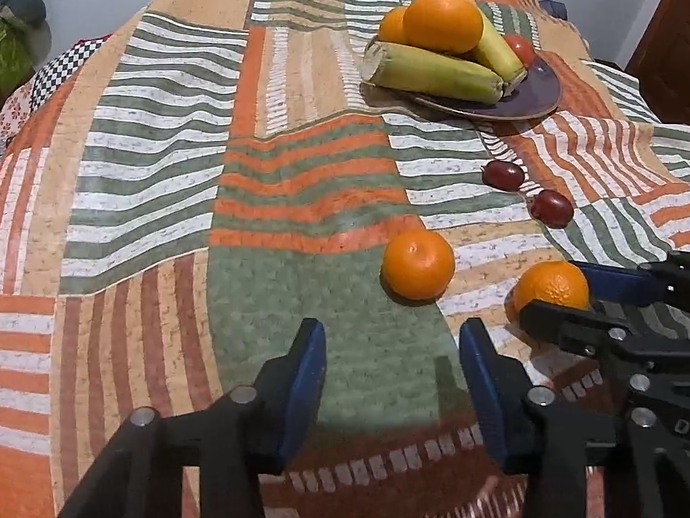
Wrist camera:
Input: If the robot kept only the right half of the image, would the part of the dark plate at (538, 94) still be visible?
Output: Yes
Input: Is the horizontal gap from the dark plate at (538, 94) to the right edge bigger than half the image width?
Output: No
